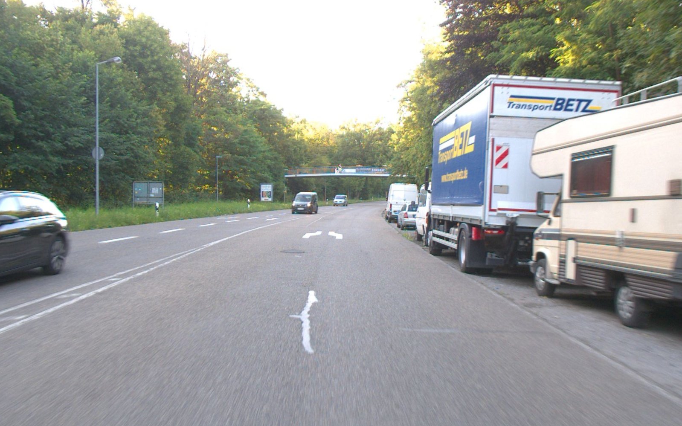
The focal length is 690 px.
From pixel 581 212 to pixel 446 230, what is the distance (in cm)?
849

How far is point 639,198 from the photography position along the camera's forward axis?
857 centimetres

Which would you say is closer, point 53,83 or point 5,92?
point 5,92

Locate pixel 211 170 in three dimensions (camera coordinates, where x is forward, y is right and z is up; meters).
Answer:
(79.01, -14.87, 4.68)

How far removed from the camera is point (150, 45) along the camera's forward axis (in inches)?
2229

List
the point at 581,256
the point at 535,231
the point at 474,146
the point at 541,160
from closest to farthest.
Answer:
1. the point at 581,256
2. the point at 541,160
3. the point at 535,231
4. the point at 474,146

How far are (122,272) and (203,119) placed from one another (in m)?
67.3

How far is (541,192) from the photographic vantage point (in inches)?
459

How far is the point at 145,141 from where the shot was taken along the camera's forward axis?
49.3m

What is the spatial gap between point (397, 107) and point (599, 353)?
239 feet

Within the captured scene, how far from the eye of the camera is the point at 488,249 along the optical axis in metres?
15.1

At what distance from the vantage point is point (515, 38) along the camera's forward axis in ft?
77.0

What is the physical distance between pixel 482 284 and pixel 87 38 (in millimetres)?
46146

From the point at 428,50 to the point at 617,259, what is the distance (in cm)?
4138

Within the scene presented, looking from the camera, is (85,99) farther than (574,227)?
Yes

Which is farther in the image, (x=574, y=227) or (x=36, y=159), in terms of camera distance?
(x=36, y=159)

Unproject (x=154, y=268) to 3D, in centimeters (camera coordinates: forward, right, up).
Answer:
(1395, -378, -107)

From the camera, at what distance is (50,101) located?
3641 centimetres

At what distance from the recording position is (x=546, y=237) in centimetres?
1193

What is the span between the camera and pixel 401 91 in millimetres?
77956

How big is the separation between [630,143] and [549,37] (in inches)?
622

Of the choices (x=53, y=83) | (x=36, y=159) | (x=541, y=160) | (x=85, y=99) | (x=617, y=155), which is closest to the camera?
(x=617, y=155)

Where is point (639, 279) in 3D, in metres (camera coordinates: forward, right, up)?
(8.57, 3.69, -0.78)
